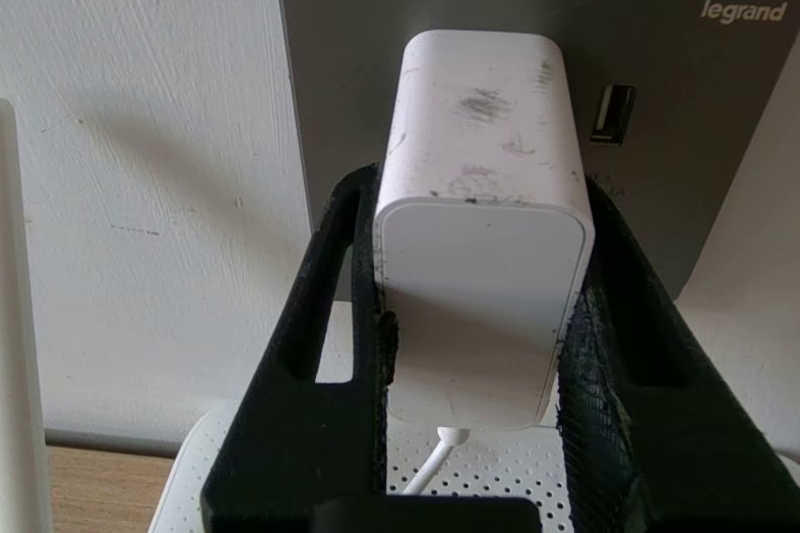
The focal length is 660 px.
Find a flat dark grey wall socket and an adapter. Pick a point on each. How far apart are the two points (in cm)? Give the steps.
Flat dark grey wall socket: pixel (699, 143), depth ~ 13.8 cm
Adapter: pixel (481, 244), depth ~ 9.5 cm
Difference in the image plane ~ 5.4 cm
Depth difference = 13.8 - 9.5 = 4.3 cm
Distance = sqrt(difference in the image plane**2 + depth difference**2) = sqrt(5.4**2 + 4.3**2) = 6.9 cm
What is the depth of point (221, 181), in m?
0.176
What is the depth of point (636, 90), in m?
0.130
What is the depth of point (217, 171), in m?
0.173
